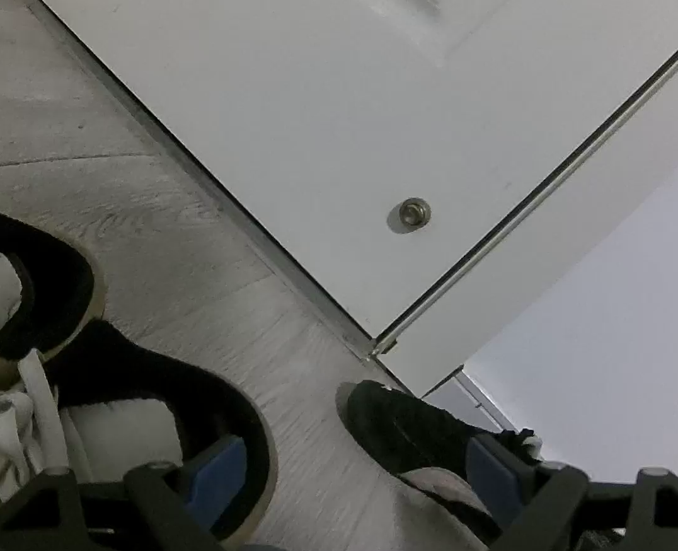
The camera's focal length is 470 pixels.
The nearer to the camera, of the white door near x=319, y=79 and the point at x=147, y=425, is the point at x=147, y=425.
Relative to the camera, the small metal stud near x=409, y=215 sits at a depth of 18.3 inches.
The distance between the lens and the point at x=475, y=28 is 15.8 inches.
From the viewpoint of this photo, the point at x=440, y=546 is 13.8 inches away.
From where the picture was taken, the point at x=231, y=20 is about 18.9 inches away.
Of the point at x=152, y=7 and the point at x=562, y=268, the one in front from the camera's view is the point at x=562, y=268.
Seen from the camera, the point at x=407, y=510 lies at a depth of 14.2 inches.
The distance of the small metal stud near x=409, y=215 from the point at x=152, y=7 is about 17.2 inches.
